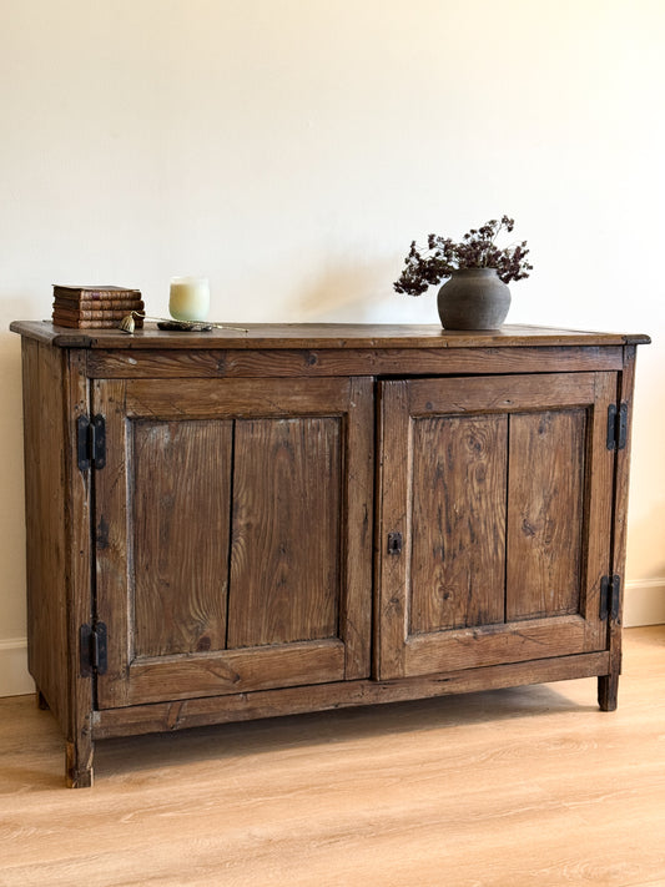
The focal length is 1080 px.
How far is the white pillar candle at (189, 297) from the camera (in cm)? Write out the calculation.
Endpoints: (189, 277), (189, 322)
Physical size ≈ 10.2 cm
Size in pixels = 322 - 277 = 45 px
Depth = focal length · physical size / size in pixels = 1080 · 10.2 / 45 = 244.8 cm
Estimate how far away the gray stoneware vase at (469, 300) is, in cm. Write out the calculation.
Endpoints: (437, 300), (511, 300)
Physical size ≈ 17.8 cm
Size in pixels = 511 - 437 = 74 px
Depth = focal length · physical size / size in pixels = 1080 · 17.8 / 74 = 259.8 cm
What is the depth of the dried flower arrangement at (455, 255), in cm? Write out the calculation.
Endpoints: (393, 283), (529, 249)
Physical size ≈ 35.2 cm
Size in pixels = √((529 - 393)² + (283 - 249)²) = 140 px
Depth = focal length · physical size / size in pixels = 1080 · 35.2 / 140 = 271.5 cm
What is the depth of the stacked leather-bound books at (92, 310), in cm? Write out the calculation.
Endpoints: (52, 307), (144, 308)
Physical size ≈ 19.7 cm
Size in pixels = √((144 - 52)² + (308 - 307)²) = 92 px
Depth = focal length · physical size / size in pixels = 1080 · 19.7 / 92 = 231.3 cm
